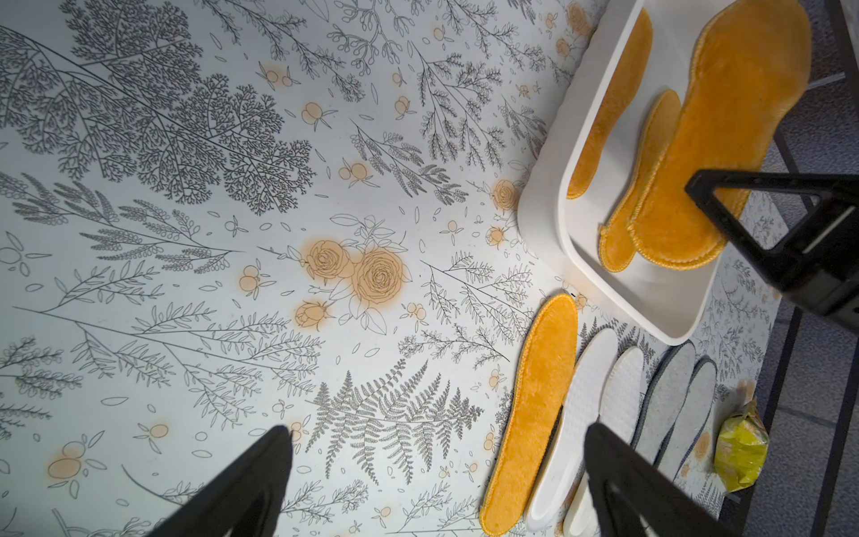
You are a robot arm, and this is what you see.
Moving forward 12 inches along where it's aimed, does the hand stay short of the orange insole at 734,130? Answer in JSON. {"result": false}
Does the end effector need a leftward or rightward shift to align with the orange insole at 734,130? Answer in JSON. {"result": "right"}
